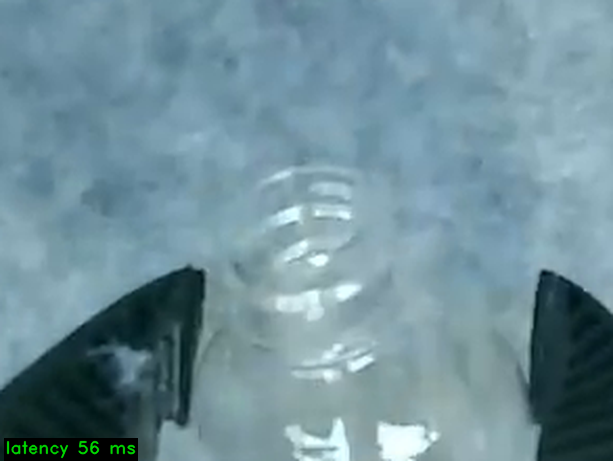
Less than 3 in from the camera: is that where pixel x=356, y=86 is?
No.
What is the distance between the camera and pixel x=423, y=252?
4.9 in.
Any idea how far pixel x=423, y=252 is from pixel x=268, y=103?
1.2 in.
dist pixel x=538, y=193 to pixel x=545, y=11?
1.0 in.
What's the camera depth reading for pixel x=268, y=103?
4.5 in.
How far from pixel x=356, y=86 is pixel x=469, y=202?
0.9 in.
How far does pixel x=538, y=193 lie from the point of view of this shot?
4.7 in.
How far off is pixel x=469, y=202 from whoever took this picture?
4.7 in.
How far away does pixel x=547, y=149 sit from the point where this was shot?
4.5 in.
